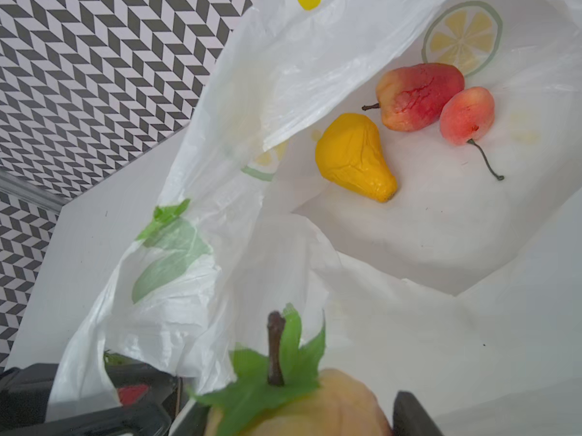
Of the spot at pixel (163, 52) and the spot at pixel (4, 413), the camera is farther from the spot at pixel (163, 52).
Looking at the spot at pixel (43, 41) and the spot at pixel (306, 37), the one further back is the spot at pixel (43, 41).
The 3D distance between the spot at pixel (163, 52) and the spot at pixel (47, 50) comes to 173 millimetres.
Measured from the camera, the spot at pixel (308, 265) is 307 millimetres away.
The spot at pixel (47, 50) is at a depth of 471 millimetres.
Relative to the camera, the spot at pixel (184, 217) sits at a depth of 157 millimetres.
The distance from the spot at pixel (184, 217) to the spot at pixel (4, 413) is 124 millimetres.
